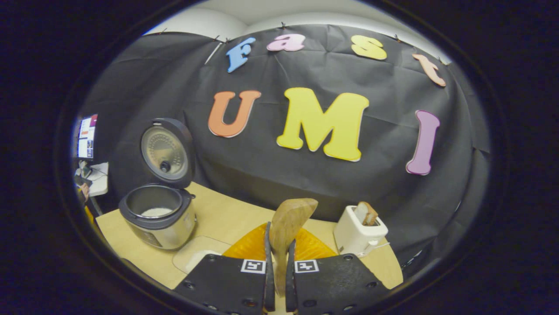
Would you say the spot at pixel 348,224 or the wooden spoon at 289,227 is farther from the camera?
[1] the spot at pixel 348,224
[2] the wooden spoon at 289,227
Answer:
1
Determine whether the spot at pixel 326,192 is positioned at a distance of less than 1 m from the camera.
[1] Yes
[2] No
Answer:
1
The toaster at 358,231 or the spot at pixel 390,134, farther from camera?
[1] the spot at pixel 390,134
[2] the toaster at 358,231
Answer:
1
